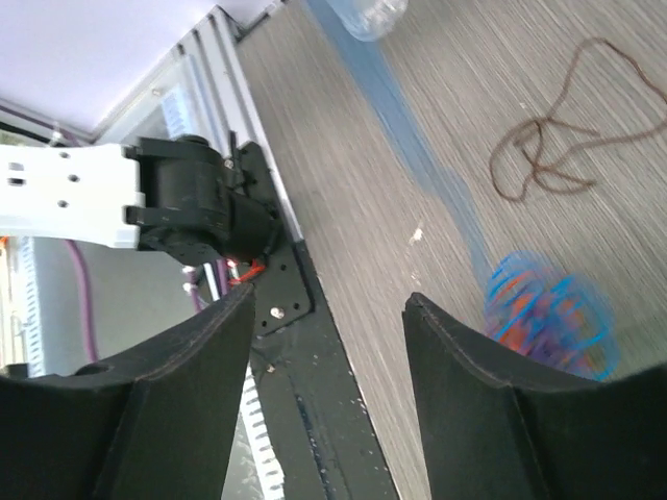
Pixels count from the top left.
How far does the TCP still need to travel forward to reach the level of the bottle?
about 316 millimetres
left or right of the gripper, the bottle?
right
